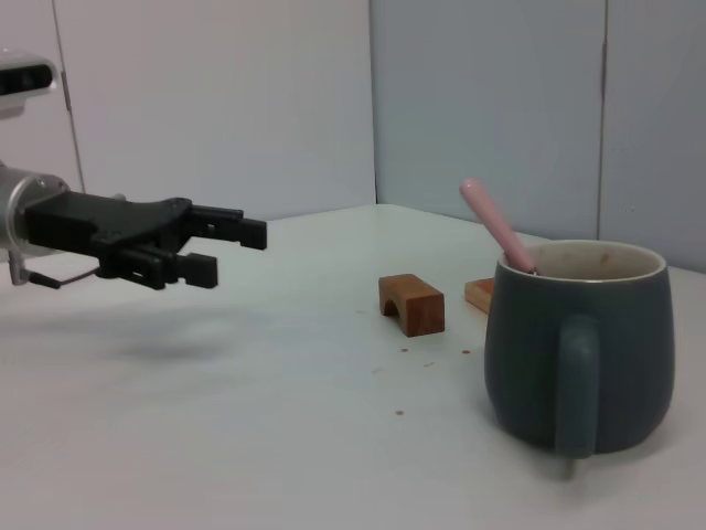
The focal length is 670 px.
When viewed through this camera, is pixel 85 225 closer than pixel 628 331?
No

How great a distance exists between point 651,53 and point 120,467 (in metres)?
0.542

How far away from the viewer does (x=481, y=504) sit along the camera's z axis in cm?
29.0

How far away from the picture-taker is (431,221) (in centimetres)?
86.8

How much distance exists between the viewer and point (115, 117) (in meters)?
0.818

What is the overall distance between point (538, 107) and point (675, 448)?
0.469 meters

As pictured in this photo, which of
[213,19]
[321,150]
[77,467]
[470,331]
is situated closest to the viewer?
[77,467]

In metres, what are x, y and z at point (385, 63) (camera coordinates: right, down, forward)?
(0.035, -0.281, 0.928)

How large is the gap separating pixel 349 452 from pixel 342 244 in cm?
45.2

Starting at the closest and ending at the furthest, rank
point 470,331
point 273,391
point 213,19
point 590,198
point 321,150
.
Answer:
point 273,391
point 470,331
point 590,198
point 213,19
point 321,150

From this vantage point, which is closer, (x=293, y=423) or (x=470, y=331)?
(x=293, y=423)

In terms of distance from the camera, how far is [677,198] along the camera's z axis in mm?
603

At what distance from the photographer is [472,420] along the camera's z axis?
36.0cm

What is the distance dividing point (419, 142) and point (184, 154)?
30.9 cm

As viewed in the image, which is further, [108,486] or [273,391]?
[273,391]

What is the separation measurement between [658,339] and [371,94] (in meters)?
0.720

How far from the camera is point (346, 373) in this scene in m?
0.424

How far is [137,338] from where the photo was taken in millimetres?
504

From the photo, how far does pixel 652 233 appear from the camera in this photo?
0.632 meters

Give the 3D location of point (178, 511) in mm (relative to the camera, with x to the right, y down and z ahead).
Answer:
(-80, 107, 295)

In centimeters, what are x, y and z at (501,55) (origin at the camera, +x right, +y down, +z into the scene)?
(15.6, -23.4, 74.6)

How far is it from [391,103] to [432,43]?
11.8 cm

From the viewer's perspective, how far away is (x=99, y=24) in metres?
0.787
